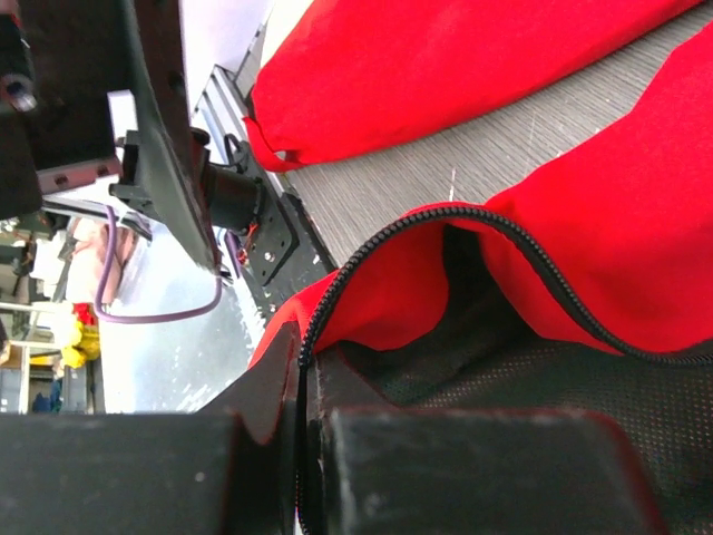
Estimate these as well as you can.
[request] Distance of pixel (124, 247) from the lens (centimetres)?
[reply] The camera is 89.4 centimetres from pixel (124, 247).
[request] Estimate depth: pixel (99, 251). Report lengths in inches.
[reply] Roughly 33.9 inches from the viewpoint.
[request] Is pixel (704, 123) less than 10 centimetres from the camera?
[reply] Nope
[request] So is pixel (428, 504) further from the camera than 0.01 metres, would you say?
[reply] Yep
